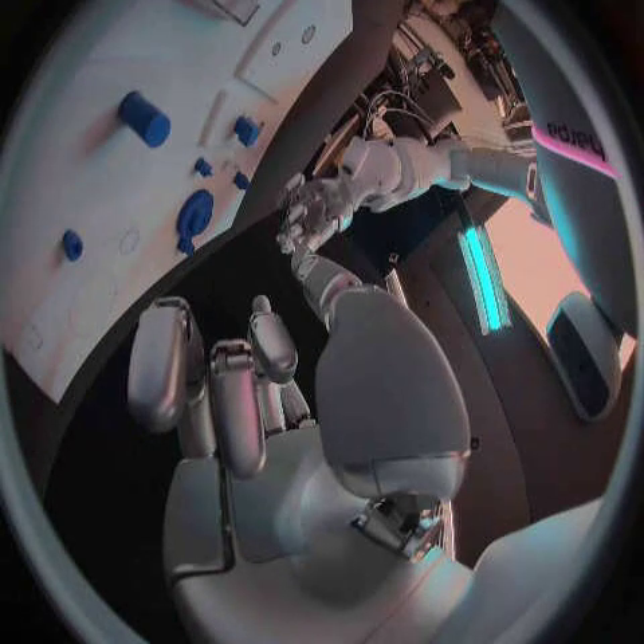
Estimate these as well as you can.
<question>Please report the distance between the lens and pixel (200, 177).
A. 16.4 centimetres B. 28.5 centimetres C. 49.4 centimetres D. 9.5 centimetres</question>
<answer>A</answer>
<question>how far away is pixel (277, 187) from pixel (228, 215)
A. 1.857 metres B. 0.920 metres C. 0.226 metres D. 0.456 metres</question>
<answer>C</answer>
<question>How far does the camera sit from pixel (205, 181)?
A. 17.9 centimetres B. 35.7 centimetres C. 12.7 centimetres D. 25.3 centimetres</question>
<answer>A</answer>
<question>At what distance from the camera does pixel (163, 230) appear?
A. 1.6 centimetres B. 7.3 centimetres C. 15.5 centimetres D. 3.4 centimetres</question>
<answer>C</answer>
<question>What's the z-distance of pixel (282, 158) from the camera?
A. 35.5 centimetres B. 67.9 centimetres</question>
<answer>A</answer>
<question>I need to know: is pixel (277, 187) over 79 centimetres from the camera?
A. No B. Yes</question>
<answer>A</answer>
